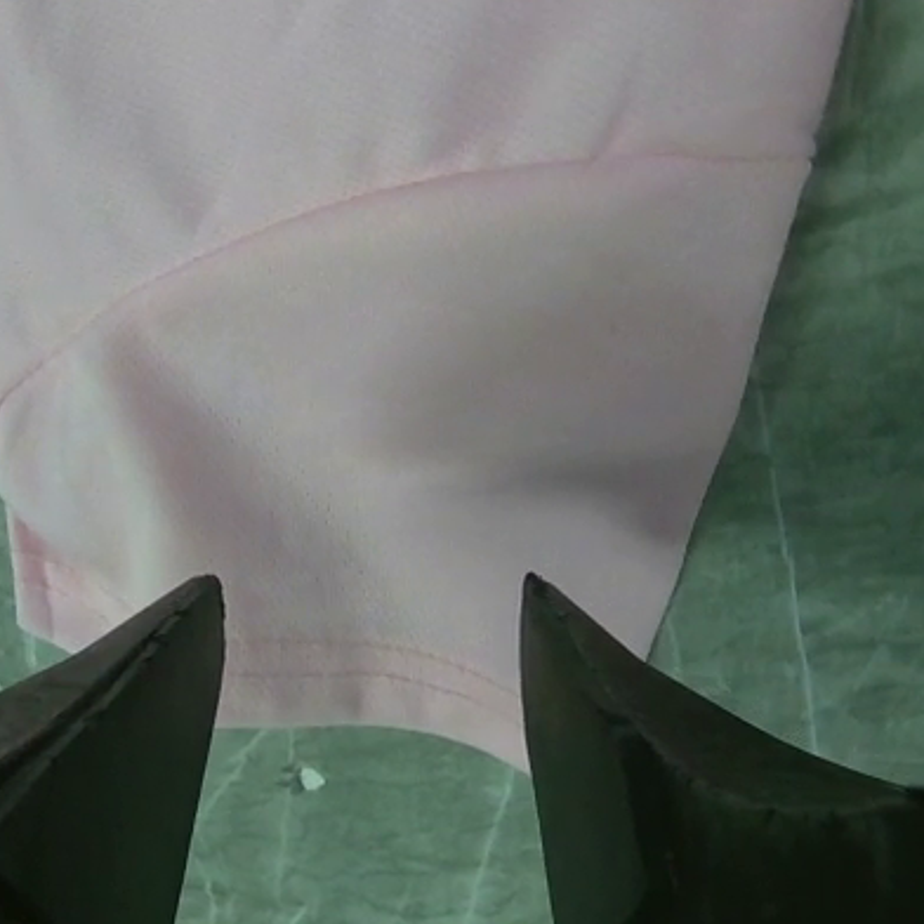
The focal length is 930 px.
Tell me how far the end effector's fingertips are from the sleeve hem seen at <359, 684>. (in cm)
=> Approximately 6.5 cm.
